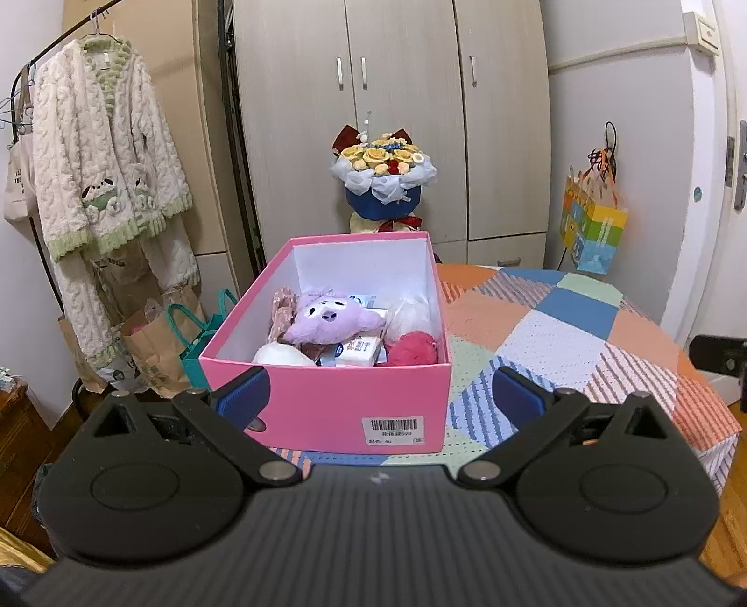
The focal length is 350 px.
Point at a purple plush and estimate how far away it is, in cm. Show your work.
Pixel: (330, 319)
Edge pixels: (294, 321), (382, 318)
Span in the image = √((382 - 294)² + (321 - 318)²) = 88 px
True span ≈ 9.6 cm
Distance = focal length × true span / span in the image = 350 × 9.6 / 88 = 38.2 cm
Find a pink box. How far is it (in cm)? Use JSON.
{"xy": [317, 409], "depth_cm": 26.4}
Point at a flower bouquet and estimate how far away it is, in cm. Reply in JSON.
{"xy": [382, 173], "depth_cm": 80.5}
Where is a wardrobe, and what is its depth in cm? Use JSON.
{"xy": [457, 72], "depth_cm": 94.3}
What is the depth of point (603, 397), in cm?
31.8
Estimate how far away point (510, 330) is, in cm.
44.1
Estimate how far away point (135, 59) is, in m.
0.723
